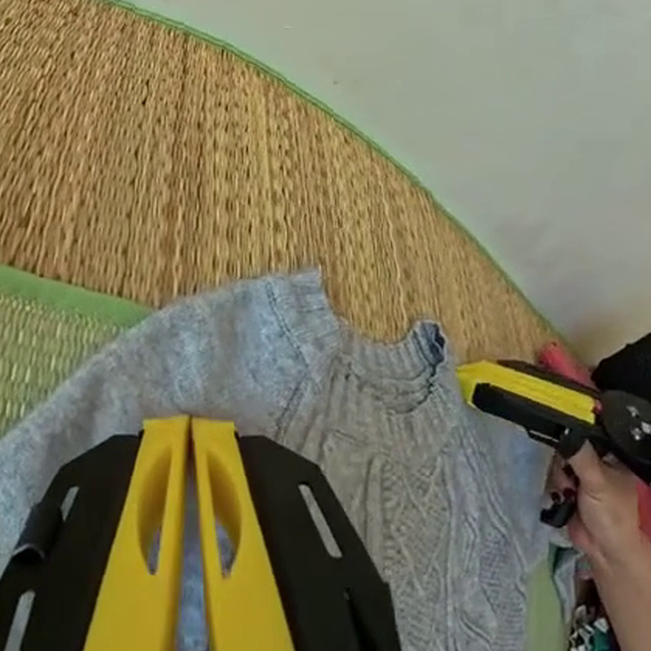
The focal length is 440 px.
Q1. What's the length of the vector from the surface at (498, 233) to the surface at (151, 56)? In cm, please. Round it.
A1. 49 cm.

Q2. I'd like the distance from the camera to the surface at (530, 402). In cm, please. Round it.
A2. 36 cm.

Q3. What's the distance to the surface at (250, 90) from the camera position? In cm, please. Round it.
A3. 33 cm.

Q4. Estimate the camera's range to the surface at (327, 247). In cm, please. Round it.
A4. 33 cm.

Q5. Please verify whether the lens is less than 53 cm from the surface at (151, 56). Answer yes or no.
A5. Yes.

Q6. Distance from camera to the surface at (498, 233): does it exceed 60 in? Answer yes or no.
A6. No.

